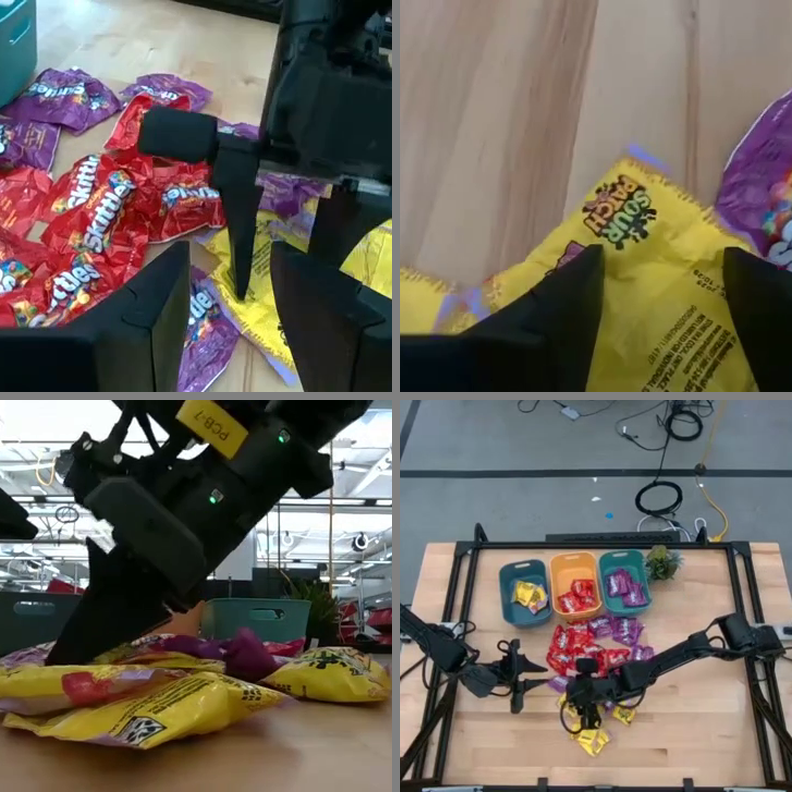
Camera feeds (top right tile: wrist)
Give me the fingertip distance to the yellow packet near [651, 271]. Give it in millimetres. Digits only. 10
